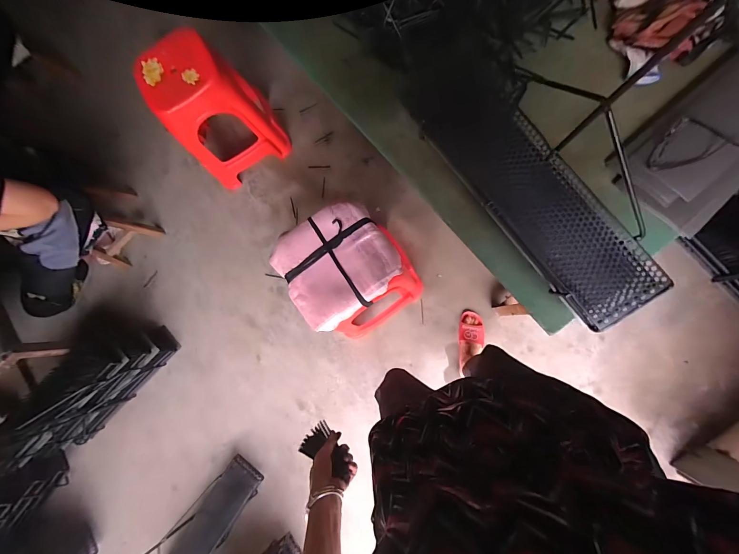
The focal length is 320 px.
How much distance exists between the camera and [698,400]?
1.154 metres

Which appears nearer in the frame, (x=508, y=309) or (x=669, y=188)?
(x=669, y=188)

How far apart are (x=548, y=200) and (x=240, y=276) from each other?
125.3 cm

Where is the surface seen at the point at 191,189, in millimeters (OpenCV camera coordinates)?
(-862, -424, 1551)

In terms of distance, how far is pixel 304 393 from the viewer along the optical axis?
134.9 centimetres

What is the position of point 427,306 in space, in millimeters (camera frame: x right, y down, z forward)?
(241, 122, 1330)

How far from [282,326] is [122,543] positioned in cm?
113.3

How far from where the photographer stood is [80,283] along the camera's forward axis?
1.263m

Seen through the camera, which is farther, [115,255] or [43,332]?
[115,255]

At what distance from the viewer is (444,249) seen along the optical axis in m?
1.288

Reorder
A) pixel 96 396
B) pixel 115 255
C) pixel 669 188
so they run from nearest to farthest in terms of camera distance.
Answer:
pixel 669 188
pixel 96 396
pixel 115 255

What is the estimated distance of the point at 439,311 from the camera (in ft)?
4.347

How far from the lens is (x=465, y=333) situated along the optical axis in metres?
1.248

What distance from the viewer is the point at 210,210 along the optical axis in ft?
5.022

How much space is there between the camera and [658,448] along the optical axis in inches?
45.11

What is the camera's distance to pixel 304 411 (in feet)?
4.405

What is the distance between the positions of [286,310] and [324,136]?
82.1 cm

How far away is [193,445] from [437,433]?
1452 millimetres

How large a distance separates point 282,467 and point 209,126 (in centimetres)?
159.8

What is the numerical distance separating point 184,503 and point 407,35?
1901 mm

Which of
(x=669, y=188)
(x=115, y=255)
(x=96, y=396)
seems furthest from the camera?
(x=115, y=255)

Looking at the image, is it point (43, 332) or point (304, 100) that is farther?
point (304, 100)

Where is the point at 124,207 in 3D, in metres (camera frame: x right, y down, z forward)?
(-1.157, -0.327, 1.508)
